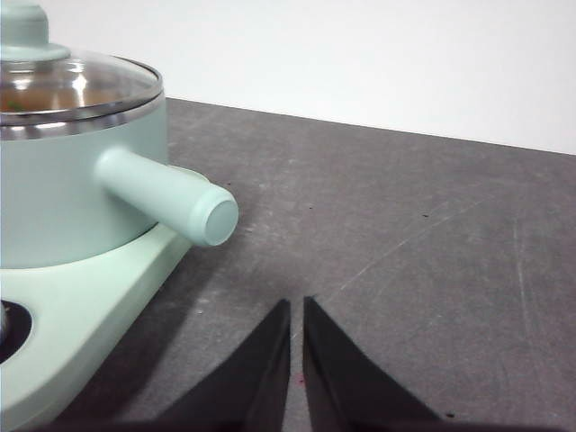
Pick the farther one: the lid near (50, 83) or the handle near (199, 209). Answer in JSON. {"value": "lid"}
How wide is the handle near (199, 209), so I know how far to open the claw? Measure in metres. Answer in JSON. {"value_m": 0.029}
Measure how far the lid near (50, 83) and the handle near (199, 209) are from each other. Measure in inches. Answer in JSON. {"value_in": 5.7}
